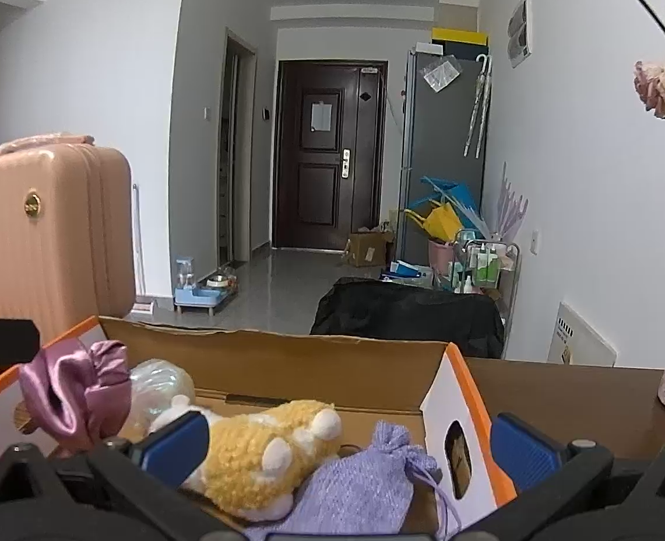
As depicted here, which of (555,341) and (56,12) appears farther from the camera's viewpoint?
(56,12)

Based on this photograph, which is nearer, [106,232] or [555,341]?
[106,232]

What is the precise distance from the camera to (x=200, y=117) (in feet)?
9.677

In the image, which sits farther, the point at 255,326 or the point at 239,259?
the point at 239,259

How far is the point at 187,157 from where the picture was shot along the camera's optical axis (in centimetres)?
283.5

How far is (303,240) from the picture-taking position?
4.870m

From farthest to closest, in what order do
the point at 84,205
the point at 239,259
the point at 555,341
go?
1. the point at 239,259
2. the point at 555,341
3. the point at 84,205

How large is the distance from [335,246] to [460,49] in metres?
2.667

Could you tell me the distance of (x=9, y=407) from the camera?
9.28 inches

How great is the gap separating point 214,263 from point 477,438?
3.440m

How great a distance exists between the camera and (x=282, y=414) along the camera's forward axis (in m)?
0.258

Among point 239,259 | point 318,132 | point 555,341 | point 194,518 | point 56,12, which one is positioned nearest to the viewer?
point 194,518

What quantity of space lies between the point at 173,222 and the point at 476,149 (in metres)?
2.067

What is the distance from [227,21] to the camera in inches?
120.35

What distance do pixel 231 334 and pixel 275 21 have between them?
4697 millimetres

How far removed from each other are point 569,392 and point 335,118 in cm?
449.2

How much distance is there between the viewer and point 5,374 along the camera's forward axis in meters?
0.243

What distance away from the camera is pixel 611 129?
98.4 centimetres

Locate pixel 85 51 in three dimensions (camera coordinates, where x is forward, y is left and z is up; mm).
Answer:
(2436, 1748, 1594)

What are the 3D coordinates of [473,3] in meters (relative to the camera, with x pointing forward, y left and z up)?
(2.987, -1.129, 2.256)

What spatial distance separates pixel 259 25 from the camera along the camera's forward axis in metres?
3.779

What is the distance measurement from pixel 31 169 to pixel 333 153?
440.6 cm

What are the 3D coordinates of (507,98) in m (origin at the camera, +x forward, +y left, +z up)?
(2.158, -0.962, 0.985)
